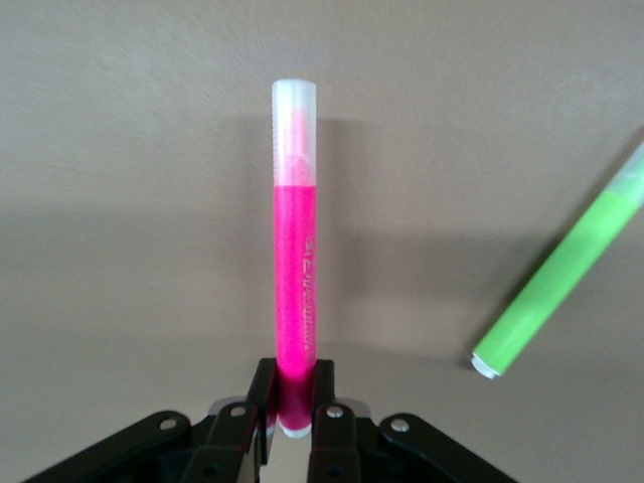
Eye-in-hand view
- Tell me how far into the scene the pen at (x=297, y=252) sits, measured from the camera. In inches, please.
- around 5.5 in
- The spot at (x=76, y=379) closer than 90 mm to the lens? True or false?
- false
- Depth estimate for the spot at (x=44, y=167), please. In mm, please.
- around 178 mm
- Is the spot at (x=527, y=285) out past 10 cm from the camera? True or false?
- true
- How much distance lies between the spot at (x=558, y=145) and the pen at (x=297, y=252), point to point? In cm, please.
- around 12.2 cm
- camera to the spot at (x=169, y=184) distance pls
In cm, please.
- around 17.7 cm
